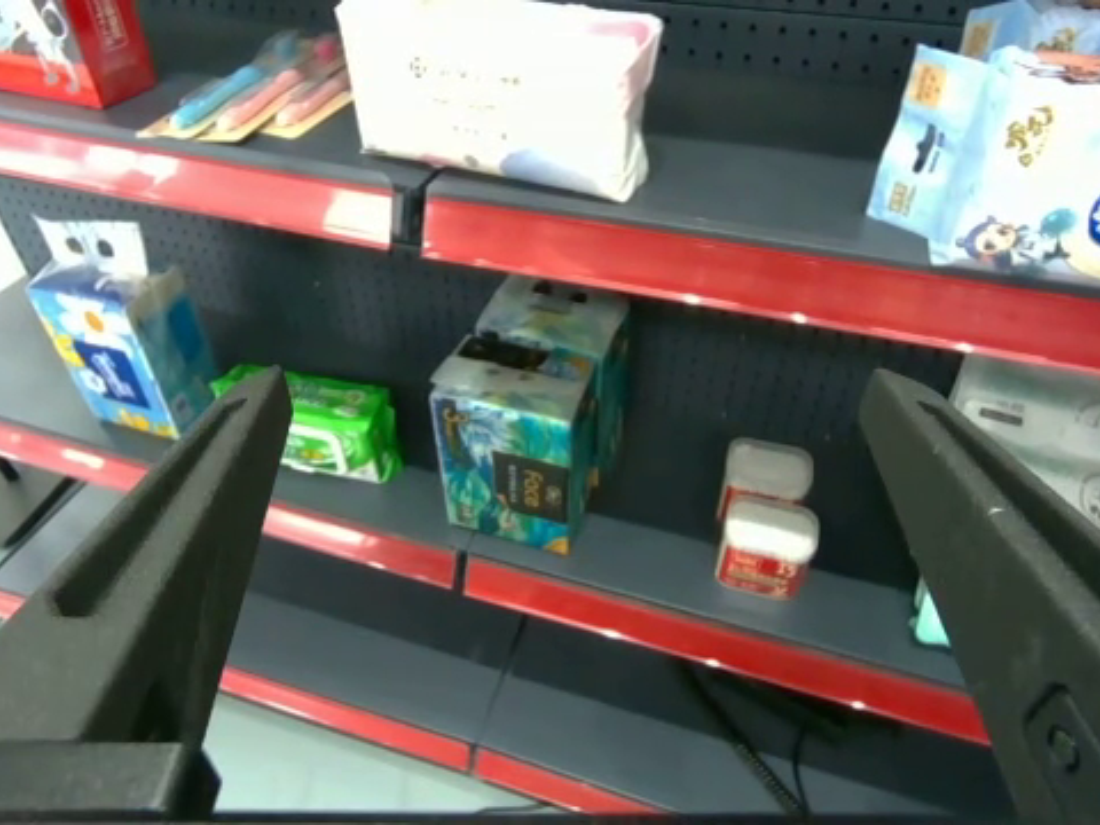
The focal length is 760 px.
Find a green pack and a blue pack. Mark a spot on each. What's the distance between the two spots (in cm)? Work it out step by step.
Green pack: pixel (331, 425), depth ≈ 75.2 cm
Blue pack: pixel (113, 342), depth ≈ 75.6 cm
Difference in the image plane ≈ 23.5 cm
Depth difference = 75.6 - 75.2 = 0.4 cm
Distance = √(difference in the image plane² + depth difference²) = √(23.5² + 0.4²) = 23.5 cm
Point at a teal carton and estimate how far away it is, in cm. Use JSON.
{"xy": [530, 413], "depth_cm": 63.4}
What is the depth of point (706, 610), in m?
0.702
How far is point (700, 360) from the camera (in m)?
0.775
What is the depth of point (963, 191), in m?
0.410
